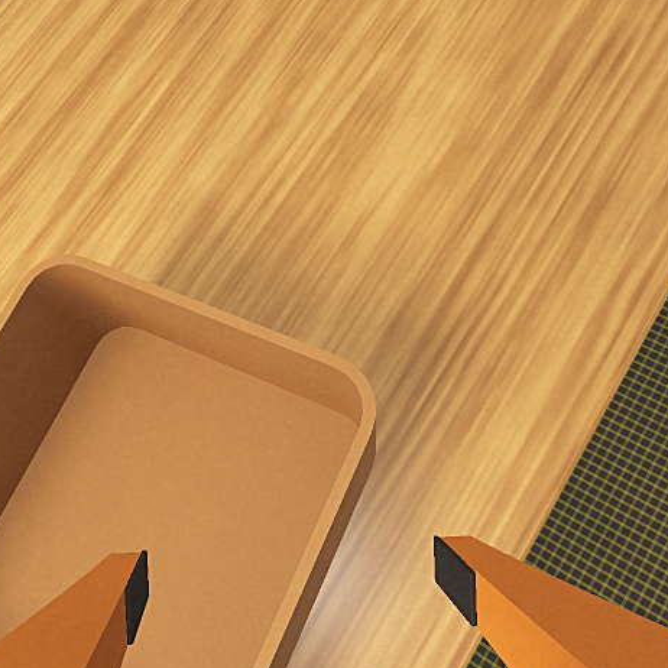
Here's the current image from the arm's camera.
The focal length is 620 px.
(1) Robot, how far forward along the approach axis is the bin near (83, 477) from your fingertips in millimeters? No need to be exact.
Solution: Around 194 millimeters to go.
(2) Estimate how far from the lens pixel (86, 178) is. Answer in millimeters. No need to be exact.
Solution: About 398 millimeters from the camera.
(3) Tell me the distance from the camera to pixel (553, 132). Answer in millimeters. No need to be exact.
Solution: Pixel (553, 132) sits about 345 millimeters away.
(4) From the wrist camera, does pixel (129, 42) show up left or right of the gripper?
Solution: Left, no doubt.
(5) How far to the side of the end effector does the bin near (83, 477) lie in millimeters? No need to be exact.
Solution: From here, 93 millimeters left.
